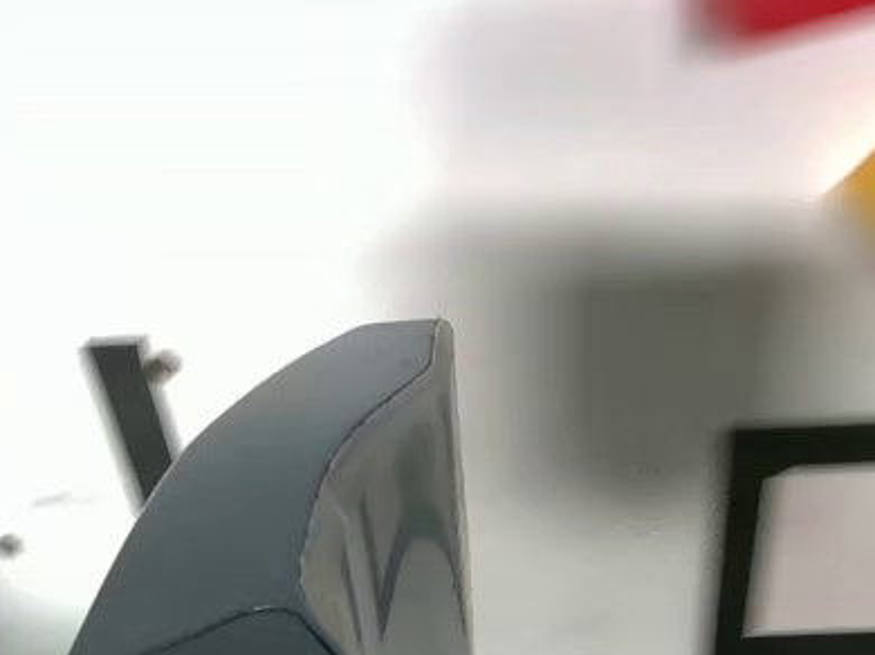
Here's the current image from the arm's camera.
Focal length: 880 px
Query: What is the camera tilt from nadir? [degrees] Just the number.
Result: 26
